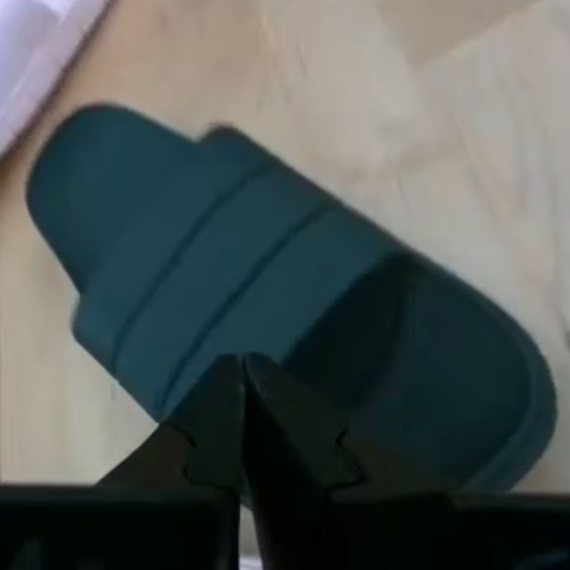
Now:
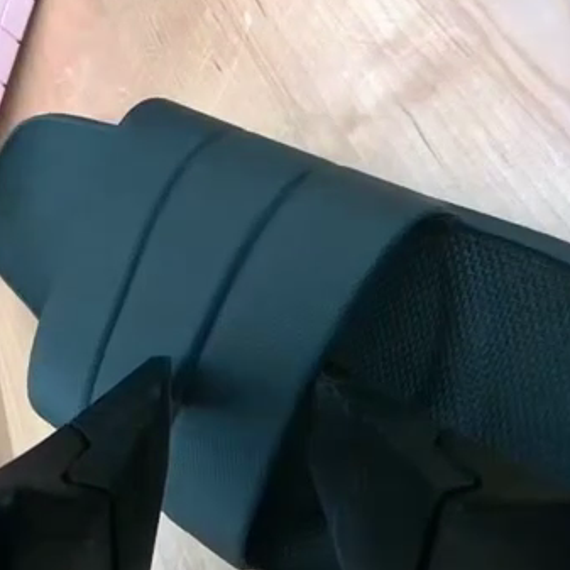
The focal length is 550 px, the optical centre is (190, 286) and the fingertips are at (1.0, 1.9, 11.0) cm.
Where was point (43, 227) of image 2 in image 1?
[89, 197]
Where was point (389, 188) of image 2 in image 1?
[377, 231]
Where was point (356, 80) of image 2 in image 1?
[366, 146]
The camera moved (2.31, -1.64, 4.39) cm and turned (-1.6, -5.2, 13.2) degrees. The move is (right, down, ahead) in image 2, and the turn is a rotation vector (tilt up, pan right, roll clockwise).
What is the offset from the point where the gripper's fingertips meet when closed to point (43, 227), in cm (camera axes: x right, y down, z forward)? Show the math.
Match in image 1: (89, 197)
Lens distortion: small
Corrected for the turn = (89, 197) rotated by (1.6, 5.2, -13.2) degrees = (120, 202)
Shift in x = 120 − 43 = 77 px
Pixels from centre = 120 − 190 = -70 px
Depth = (focal length × move right − pixels from centre × move ahead) / shift = (550 × 2.31 − (-70) × 4.39) / 77 = (1270.5 − (-307.3)) / 77 = 1577.8 / 77 = 20.5 cm
Right of the camera = (x − centre x) × depth / focal length = (43 − 190) × 20.5 / 550 = -5.5 cm
Down from the camera = (y − centre y) × depth / focal length = (227 − 286) × 20.5 / 550 = -2.2 cm
From the fingertips = (right, down, depth) − fingertips = (-5.5, -2.2, 20.5) − (1.0, 1.9, 11.0) = (-6.5, -4.1, 9.5) cm
Between the fingers? no
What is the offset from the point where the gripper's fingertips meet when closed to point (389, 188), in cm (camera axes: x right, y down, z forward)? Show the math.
Match in image 1: (377, 231)
Lens distortion: small
Corrected for the turn = (377, 231) rotated by (1.6, 5.2, -13.2) degrees = (415, 165)
Shift in x = 415 − 389 = 26 px
Pixels from centre = 415 − 190 = 225 px
Depth = (focal length × move right − pixels from centre × move ahead) / shift = (550 × 2.31 − 225 × 4.39) / 26 = (1270.5 − 987.75) / 26 = 282.75 / 26 = 10.9 cm
Right of the camera = (x − centre x) × depth / focal length = (389 − 190) × 10.9 / 550 = 3.9 cm
Down from the camera = (y − centre y) × depth / focal length = (188 − 286) × 10.9 / 550 = -1.9 cm
From the fingertips = (right, down, depth) − fingertips = (3.9, -1.9, 10.9) − (1.0, 1.9, 11.0) = (2.9, -3.8, -0.1) cm
Between the fingers? no
